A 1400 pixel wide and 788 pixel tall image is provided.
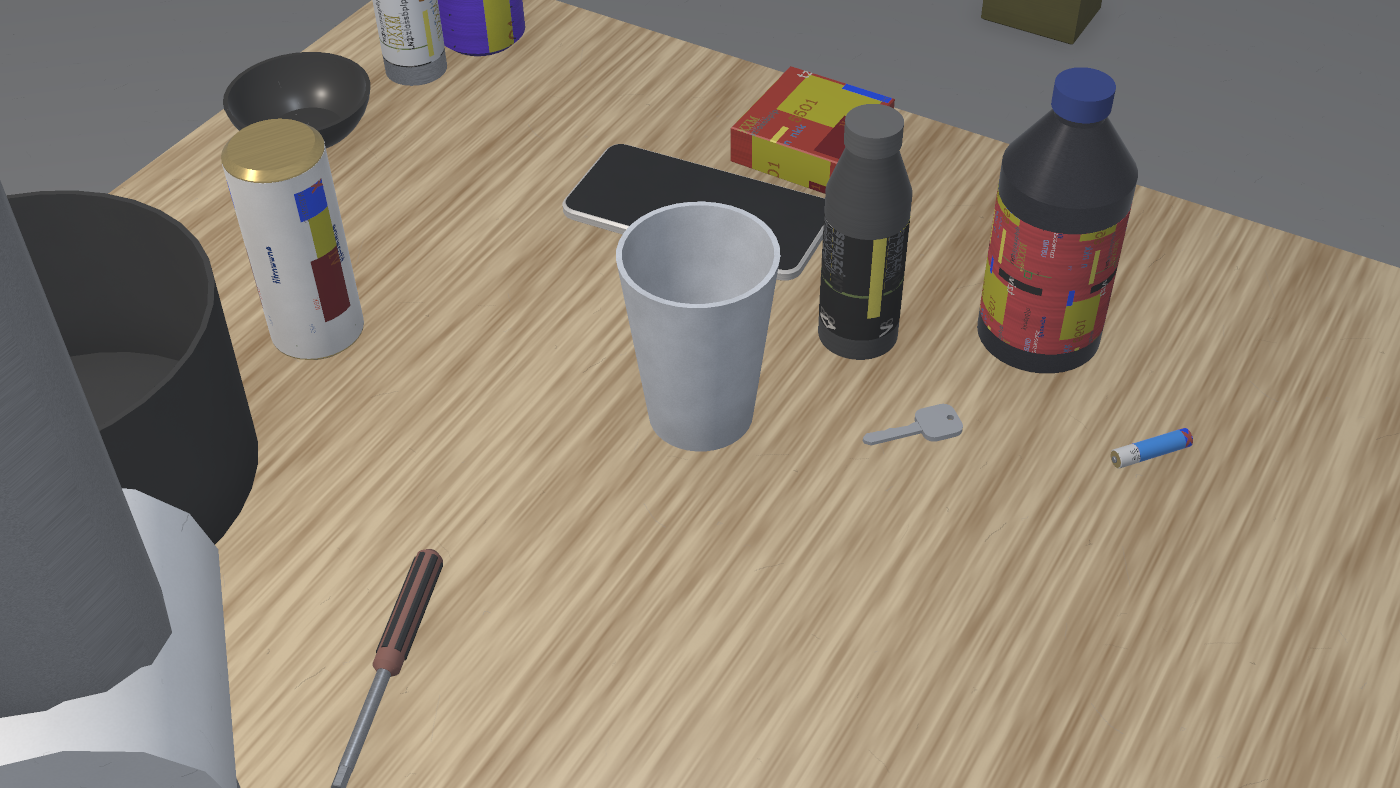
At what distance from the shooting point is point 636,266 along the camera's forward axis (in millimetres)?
811

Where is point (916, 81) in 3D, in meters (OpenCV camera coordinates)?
(0.360, -0.519, 2.628)

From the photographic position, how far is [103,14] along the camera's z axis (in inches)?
110.52

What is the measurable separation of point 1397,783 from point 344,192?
0.687 m

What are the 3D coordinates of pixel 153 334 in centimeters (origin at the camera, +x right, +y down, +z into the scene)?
(-30.6, -3.3, 88.6)

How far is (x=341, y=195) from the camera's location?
3.298 ft

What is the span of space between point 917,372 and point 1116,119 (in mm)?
1800

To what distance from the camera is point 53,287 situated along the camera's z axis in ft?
2.834

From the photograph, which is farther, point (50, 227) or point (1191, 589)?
point (50, 227)

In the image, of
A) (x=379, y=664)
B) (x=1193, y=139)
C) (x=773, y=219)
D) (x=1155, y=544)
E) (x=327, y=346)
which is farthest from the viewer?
(x=1193, y=139)

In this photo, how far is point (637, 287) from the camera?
76.7 cm

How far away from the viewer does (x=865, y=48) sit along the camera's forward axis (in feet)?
8.855

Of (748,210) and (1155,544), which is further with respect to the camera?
(748,210)

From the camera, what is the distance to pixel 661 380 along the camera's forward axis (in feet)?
2.650

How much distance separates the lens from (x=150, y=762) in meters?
0.449

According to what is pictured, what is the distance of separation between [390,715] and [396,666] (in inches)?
0.89

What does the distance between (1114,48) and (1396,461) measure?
1986mm
